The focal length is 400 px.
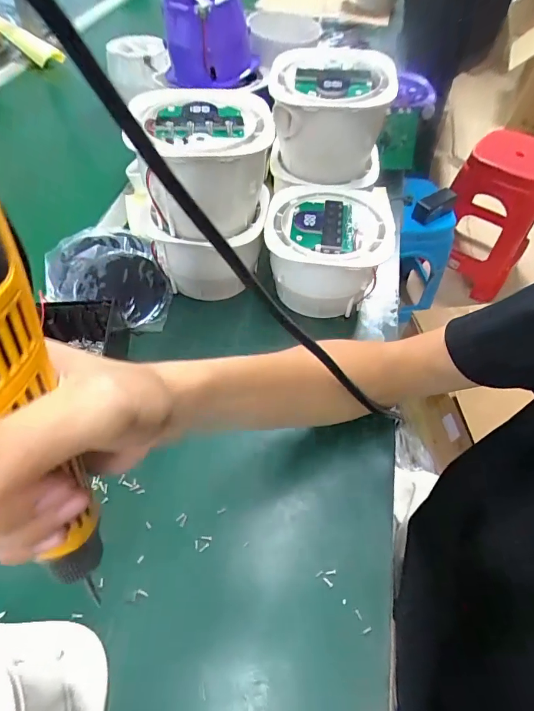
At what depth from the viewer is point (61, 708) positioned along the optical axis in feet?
0.770

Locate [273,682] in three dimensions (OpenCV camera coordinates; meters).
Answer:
(0.006, 0.280, 0.344)

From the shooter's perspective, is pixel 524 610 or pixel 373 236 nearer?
pixel 524 610

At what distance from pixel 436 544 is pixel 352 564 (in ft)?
0.411

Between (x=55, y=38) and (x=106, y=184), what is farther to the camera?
(x=106, y=184)

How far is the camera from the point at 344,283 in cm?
44.3

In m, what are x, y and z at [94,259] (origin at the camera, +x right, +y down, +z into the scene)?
(-0.213, -0.118, 0.494)

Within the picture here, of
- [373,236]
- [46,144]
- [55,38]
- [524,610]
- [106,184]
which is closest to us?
[524,610]

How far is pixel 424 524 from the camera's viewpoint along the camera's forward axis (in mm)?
456

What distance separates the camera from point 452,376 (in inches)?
12.90

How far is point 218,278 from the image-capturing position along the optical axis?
1.542ft

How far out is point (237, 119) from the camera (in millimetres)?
382

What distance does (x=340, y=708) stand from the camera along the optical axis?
1.126 ft

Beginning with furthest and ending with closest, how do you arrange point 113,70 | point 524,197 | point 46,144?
1. point 524,197
2. point 46,144
3. point 113,70

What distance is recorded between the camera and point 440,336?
0.328 metres

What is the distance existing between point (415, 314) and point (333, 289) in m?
0.774

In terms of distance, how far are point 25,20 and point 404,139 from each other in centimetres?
92.2

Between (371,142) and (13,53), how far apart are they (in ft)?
2.873

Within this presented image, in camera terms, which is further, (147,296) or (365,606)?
(147,296)

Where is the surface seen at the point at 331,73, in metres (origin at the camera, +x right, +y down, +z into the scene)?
(0.072, -0.314, 0.447)

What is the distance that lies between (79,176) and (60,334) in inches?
36.29

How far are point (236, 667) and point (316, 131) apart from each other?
530 mm

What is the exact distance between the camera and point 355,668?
35.6 cm
